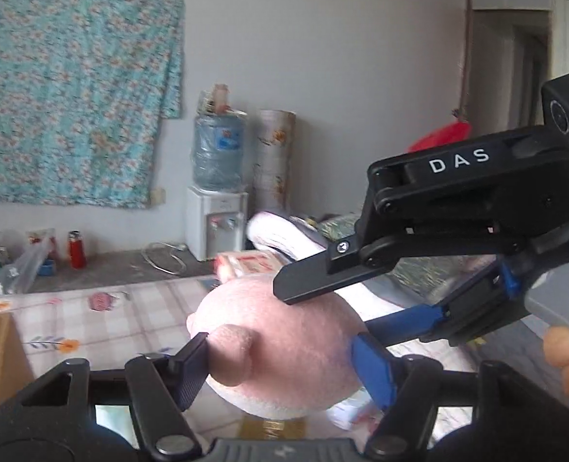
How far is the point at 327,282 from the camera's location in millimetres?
146

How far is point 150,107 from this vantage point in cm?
171.7

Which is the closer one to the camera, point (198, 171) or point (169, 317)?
point (169, 317)

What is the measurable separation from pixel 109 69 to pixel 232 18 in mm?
704

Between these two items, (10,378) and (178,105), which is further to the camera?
(178,105)

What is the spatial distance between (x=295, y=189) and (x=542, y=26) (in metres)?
2.471

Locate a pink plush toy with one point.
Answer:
(293, 350)

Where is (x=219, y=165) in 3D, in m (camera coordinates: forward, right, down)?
(1.762, -0.322, -0.327)

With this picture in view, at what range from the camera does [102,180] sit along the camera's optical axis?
1.715 m

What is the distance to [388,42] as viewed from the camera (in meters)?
2.116

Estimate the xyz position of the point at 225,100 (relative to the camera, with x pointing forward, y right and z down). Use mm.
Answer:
(1712, -291, -653)

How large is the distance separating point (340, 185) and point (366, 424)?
2051 mm

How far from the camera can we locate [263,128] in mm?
1900

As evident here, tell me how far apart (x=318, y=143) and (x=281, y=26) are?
751mm

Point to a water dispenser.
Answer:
[217,196]

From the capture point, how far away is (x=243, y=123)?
69.66 inches

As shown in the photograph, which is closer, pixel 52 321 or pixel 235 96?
pixel 52 321

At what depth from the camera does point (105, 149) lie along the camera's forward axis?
1673mm

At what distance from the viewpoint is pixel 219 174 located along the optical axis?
5.856ft
